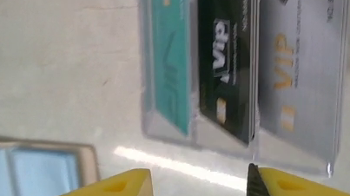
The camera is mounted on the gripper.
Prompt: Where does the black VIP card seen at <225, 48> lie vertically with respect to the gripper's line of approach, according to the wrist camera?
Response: Up 0.5 cm.

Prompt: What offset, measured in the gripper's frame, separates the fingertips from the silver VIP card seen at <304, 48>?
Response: Right 4.5 cm, then up 1.2 cm, then forward 6.5 cm.

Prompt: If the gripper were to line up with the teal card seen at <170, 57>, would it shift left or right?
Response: Left.

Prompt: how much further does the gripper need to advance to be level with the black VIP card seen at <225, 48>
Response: 8.0 cm.

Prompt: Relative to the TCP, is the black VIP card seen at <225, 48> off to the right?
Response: Yes.

